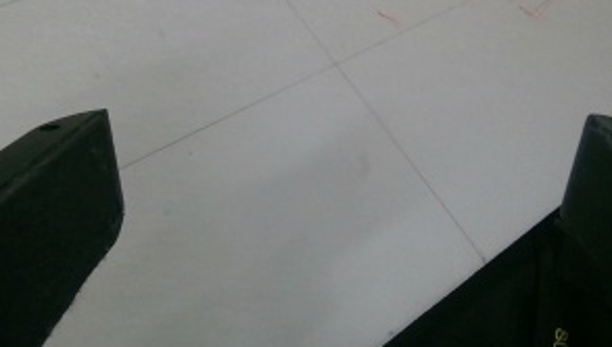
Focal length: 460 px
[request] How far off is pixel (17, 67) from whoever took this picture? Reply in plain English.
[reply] In this image, the depth of pixel (17, 67) is roughly 7.1 in.
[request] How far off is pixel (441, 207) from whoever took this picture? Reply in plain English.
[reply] In this image, the depth of pixel (441, 207) is roughly 7.3 in.
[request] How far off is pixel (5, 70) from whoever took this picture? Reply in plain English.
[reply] In this image, the depth of pixel (5, 70) is roughly 7.1 in.
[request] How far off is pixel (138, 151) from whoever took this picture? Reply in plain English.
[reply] In this image, the depth of pixel (138, 151) is roughly 6.9 in.
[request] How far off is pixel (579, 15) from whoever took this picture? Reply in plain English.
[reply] In this image, the depth of pixel (579, 15) is roughly 9.7 in.
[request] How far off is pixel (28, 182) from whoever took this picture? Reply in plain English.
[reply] In this image, the depth of pixel (28, 182) is roughly 2.5 in.
